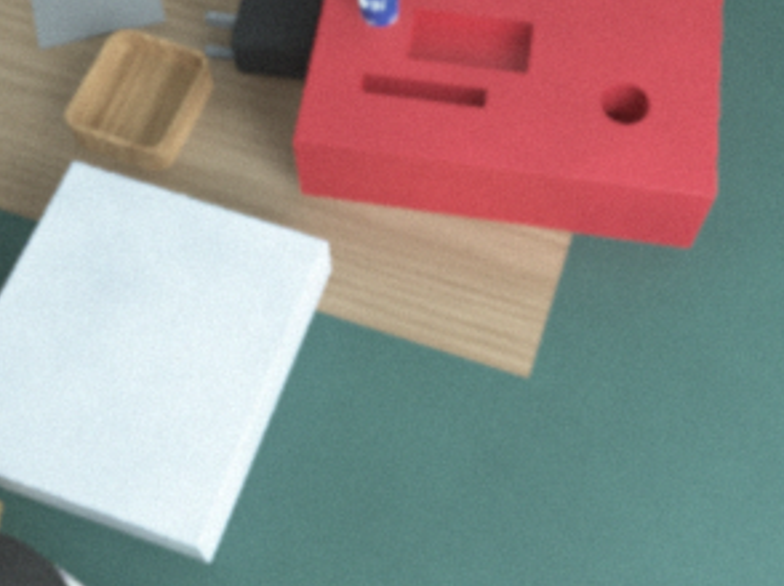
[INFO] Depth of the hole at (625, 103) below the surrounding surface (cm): 2.7
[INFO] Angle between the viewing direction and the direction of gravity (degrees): 23
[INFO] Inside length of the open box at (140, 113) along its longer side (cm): 6.3
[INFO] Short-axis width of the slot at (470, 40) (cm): 3.2
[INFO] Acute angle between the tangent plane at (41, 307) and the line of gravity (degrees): 90
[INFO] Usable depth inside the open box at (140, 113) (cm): 1.8
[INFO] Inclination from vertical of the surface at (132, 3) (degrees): 90
